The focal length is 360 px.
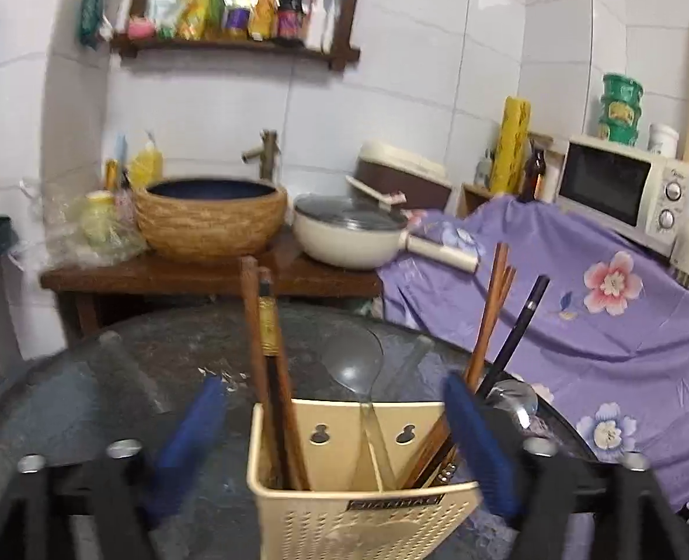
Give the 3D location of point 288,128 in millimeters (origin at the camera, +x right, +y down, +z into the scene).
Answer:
(-175, -483, 1059)

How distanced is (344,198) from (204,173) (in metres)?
0.464

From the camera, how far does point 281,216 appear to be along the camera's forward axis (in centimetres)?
84.0

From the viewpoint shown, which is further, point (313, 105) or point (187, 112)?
point (313, 105)

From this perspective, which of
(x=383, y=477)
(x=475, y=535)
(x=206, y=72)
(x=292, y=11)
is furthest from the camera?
(x=206, y=72)

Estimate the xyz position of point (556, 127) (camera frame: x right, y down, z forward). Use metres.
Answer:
(0.766, -0.549, 1.043)

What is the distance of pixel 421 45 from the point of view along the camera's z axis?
1045 mm

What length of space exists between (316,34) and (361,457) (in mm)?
1074

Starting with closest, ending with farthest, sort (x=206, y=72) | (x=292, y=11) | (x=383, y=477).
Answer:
1. (x=383, y=477)
2. (x=292, y=11)
3. (x=206, y=72)

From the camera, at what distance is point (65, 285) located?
0.609 m

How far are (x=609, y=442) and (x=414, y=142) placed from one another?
1.098m

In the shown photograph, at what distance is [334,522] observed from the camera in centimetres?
16.1

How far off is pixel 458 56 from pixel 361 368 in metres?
1.186

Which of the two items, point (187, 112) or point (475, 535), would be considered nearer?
point (475, 535)

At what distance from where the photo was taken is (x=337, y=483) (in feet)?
0.789

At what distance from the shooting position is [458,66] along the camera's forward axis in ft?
3.645

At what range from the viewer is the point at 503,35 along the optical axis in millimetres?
1087

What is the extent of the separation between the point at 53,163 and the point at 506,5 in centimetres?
164.6

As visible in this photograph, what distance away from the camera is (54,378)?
34.7cm

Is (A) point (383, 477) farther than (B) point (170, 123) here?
No

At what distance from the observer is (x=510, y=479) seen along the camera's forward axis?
66 mm

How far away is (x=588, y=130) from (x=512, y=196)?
0.378 metres

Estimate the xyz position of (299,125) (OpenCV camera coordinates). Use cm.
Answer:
(-14.0, -49.4, 106.4)
